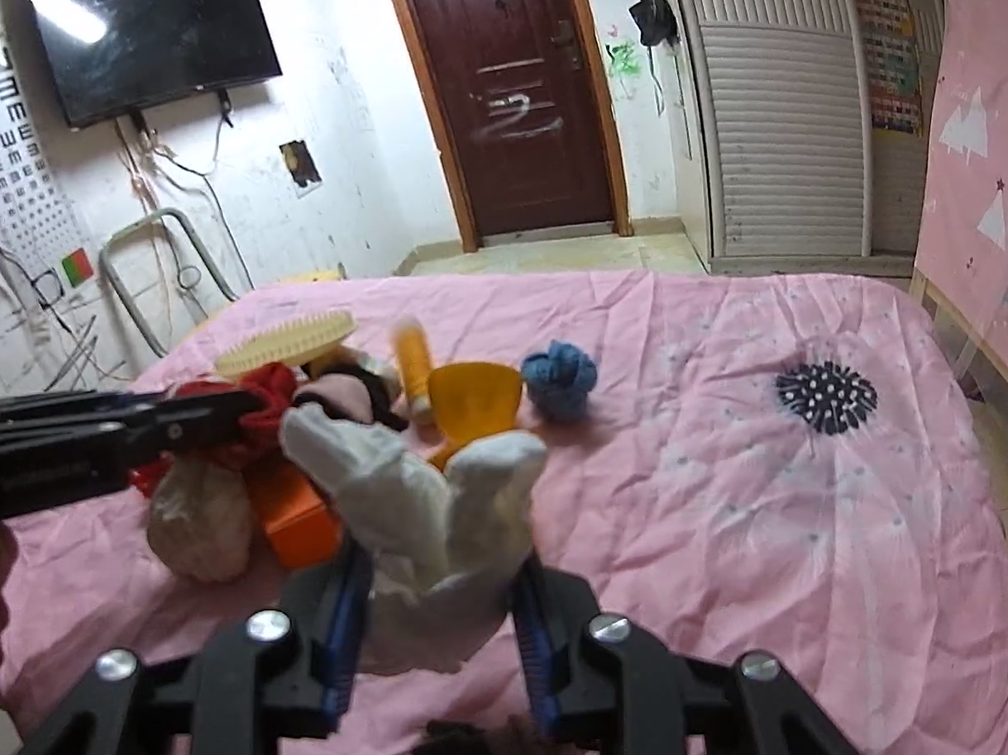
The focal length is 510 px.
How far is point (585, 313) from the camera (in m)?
0.285
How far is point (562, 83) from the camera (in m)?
2.041
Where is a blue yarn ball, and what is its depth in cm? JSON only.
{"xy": [558, 378], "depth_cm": 20.8}
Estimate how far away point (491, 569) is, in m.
0.096
